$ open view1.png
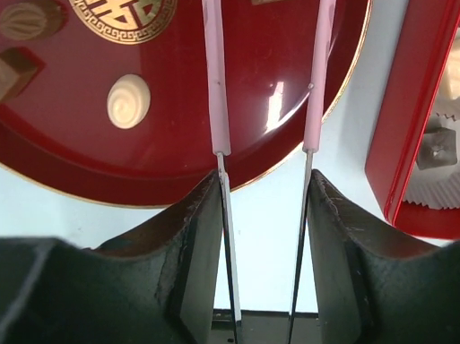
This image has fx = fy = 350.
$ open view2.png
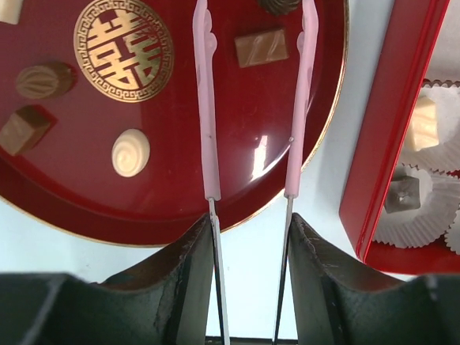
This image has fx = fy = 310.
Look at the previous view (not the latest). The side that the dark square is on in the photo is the right.
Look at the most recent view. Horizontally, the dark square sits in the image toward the right.
